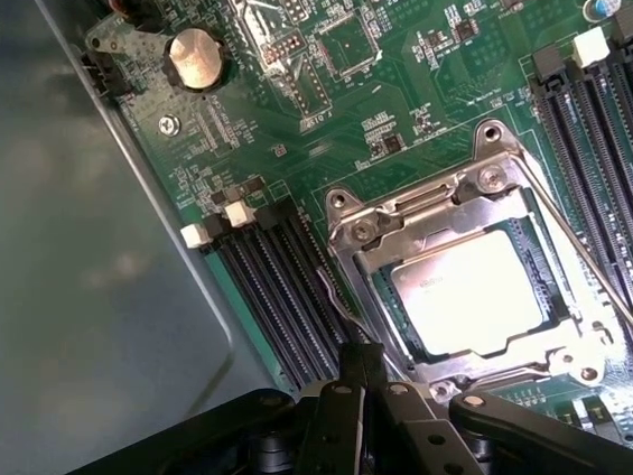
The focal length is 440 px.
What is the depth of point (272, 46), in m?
0.15
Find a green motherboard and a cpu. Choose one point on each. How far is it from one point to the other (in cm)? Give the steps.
Green motherboard: at (338, 93), depth ≈ 14.9 cm
Cpu: at (472, 288), depth ≈ 15.0 cm
Offset across the image ≈ 8.0 cm
Depth offset = 15.0 - 14.9 = 0.1 cm
Total distance = √(offset across the image² + depth offset²) = √(8.0² + 0.1²) = 8.0 cm
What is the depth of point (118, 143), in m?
0.17
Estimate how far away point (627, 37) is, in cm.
10.9
